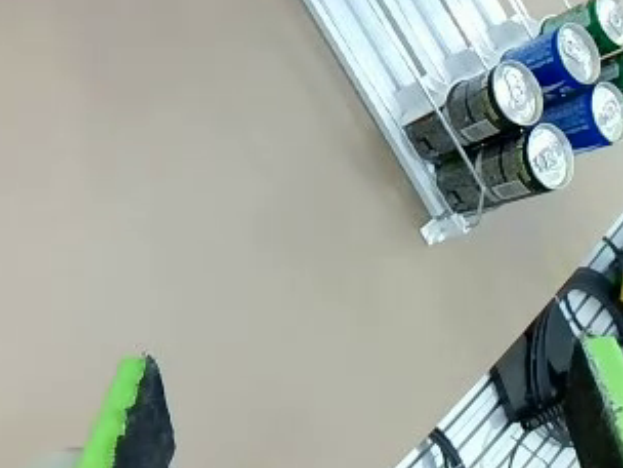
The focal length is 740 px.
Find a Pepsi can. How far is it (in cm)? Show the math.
Location: (562, 58)
Opposite edges: (541, 34), (570, 92)
Apparent span = √((570 − 541)² + (92 − 34)²) = 65 px
Actual span ≈ 5.3 cm
Depth = focal length × actual span ÷ apparent span = 740 × 5.3 ÷ 65 = 60.3 cm
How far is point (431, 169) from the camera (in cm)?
63.7
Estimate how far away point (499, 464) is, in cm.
79.4
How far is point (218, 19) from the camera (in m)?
0.57
